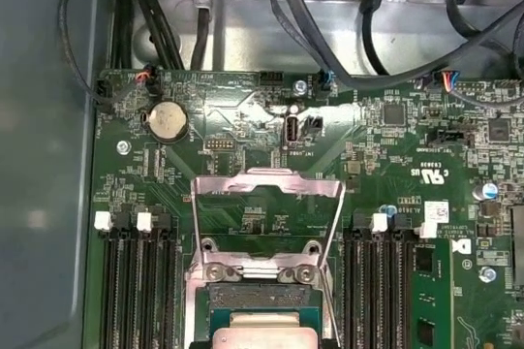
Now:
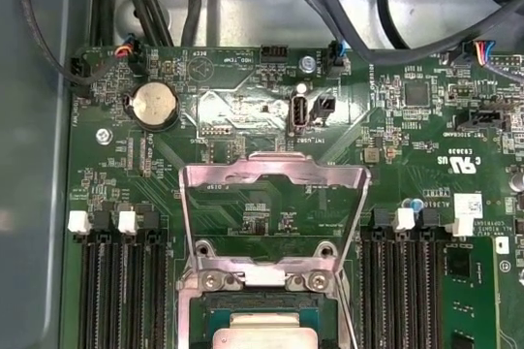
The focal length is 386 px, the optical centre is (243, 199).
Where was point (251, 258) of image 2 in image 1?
[248, 254]
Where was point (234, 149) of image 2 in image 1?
[236, 160]
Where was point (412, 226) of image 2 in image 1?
[385, 228]
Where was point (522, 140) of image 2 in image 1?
[484, 155]
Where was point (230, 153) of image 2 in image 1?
[231, 163]
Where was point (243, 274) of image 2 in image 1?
[241, 268]
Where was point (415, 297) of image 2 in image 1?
[388, 289]
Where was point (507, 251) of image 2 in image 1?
[469, 251]
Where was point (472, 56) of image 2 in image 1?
[441, 83]
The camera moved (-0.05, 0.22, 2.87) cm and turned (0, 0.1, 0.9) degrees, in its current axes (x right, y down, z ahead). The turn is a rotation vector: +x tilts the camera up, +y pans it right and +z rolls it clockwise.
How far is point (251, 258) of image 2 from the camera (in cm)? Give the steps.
In image 1: (248, 254)
Lens distortion: small
With the camera's turn undone = (248, 254) rotated by (0, -0.1, -0.9) degrees = (248, 254)
Disparity in y = 254 - 258 = -4 px, too small to triangulate
Estimated depth ≈ 17.2 cm
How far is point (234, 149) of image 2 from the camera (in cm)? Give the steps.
In image 1: (236, 160)
Lens distortion: small
With the camera's turn undone = (236, 160) rotated by (0, -0.1, -0.9) degrees = (235, 160)
Disparity in y = 160 - 149 = 11 px
Pixels from centre = 160 - 199 = -39 px
Depth = (focal length × move down - pixels from centre × move ahead) / disparity = (386 × 0.22 - (-39) × 2.87) / 11 = (84.92 - (-111.93)) / 11 = 196.85 / 11 = 17.9 cm
